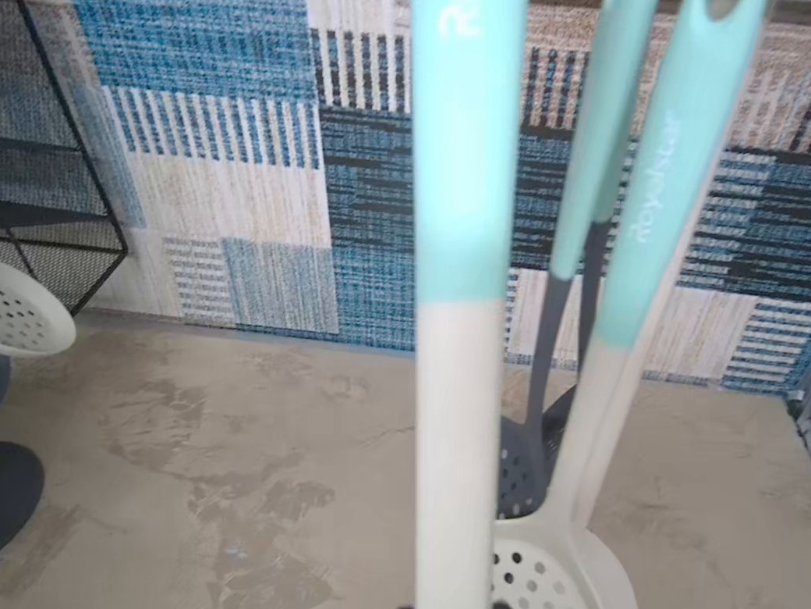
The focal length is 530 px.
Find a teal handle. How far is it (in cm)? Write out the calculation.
Location: (710, 55)
Endpoints: (645, 122), (720, 147)
Size in pixels = √((720 - 645)² + (147 - 122)²) = 79 px
Physical size ≈ 2.1 cm
Distance from the camera = focal length · physical size / size in pixels = 530 · 2.1 / 79 = 14.1 cm
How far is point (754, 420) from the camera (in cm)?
57.9
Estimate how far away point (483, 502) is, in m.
0.086
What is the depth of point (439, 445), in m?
0.083
